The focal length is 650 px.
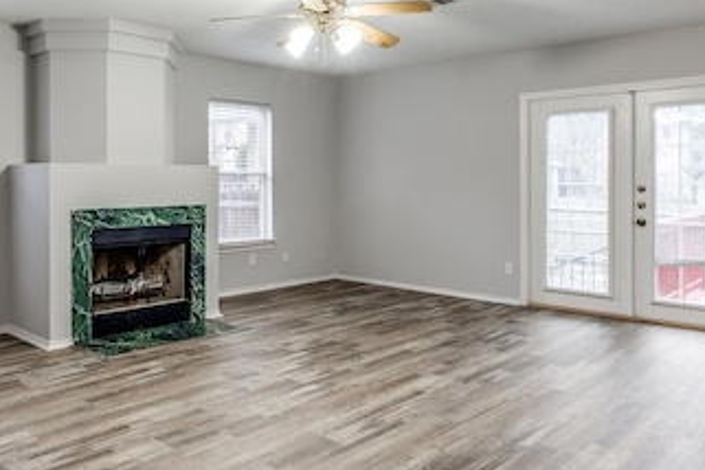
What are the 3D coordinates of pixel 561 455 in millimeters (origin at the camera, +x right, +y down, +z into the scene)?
(948, 1015, 3256)

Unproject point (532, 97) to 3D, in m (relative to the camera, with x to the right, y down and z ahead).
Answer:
(1.77, -1.39, 6.68)

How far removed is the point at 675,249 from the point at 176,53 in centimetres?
484

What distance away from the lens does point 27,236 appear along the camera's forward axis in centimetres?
498

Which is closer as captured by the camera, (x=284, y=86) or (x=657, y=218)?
(x=657, y=218)

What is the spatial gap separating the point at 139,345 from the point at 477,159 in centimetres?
404

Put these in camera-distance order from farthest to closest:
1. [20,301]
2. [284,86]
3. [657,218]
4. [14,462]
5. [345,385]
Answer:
1. [284,86]
2. [657,218]
3. [20,301]
4. [345,385]
5. [14,462]

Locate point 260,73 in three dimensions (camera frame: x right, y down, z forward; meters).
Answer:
(-1.07, -1.85, 7.24)

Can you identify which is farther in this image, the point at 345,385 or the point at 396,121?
the point at 396,121

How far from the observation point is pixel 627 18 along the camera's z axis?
5516 mm

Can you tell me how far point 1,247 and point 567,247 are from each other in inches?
205

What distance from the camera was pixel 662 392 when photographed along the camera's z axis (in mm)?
4241

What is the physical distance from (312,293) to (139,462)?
175 inches

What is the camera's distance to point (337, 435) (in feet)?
11.1

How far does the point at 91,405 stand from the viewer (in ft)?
12.0

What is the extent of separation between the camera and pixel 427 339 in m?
5.40

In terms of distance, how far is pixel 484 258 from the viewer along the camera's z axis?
7139mm

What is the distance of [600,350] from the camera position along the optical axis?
519 centimetres

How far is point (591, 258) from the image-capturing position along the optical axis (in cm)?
653

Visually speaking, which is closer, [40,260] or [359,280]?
[40,260]

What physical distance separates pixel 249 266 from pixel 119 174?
244 centimetres

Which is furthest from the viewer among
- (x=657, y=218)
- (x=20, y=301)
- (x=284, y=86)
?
(x=284, y=86)

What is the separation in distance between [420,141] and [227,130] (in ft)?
7.24
